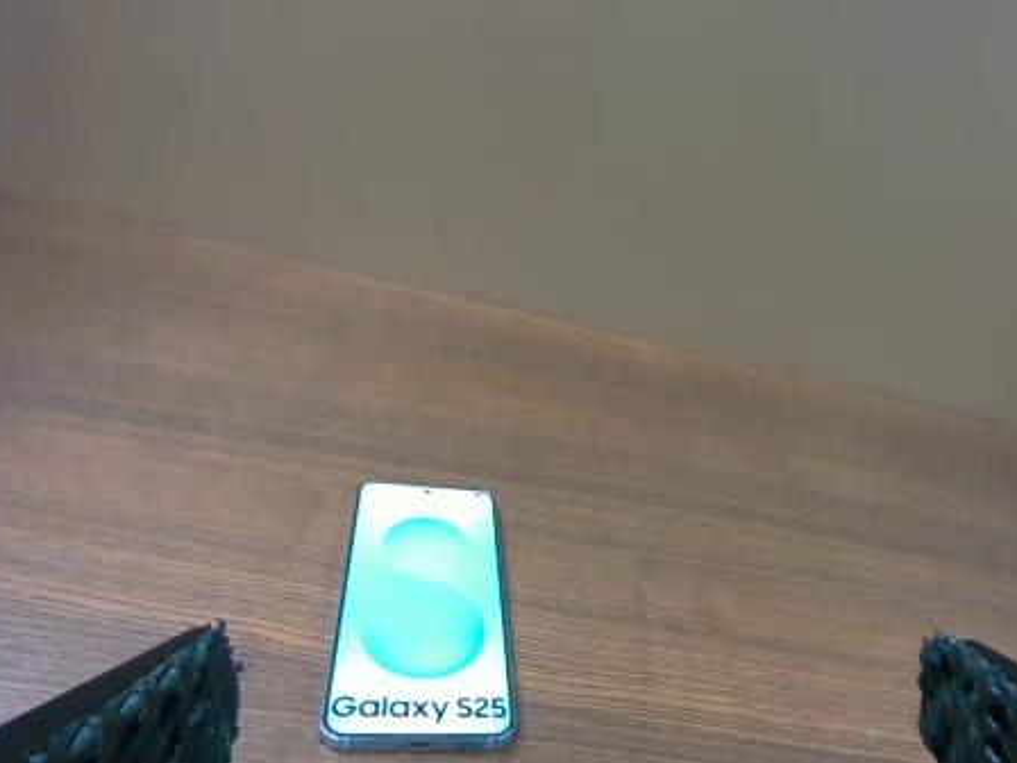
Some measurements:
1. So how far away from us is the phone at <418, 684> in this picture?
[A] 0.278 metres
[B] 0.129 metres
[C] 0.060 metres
A
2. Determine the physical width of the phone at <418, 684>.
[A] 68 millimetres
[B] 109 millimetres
A
